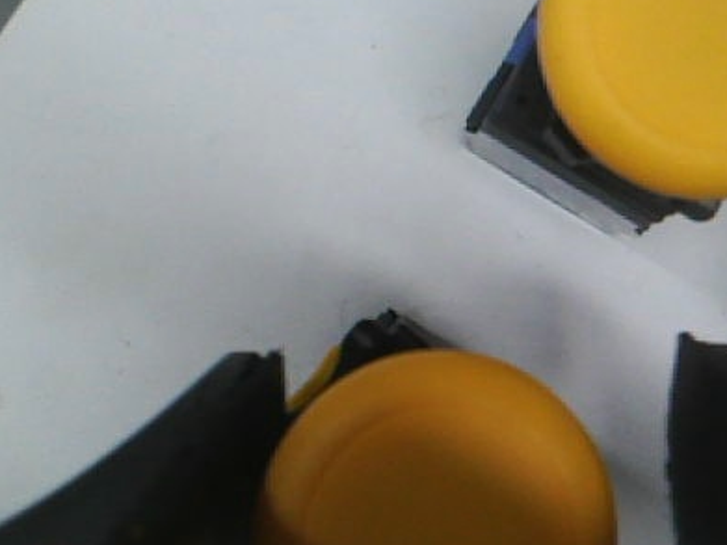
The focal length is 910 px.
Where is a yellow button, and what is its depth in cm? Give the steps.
Pixel: (437, 518)
Edge pixels: (261, 497), (612, 497)
Apparent size = 612 - 261 = 351 px
Real size: about 3.7 cm
Distance from the camera = focal length * real size / apparent size = 910 * 3.7 / 351 = 9.6 cm
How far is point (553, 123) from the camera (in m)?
0.126
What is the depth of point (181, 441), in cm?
8.6
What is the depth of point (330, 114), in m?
0.173
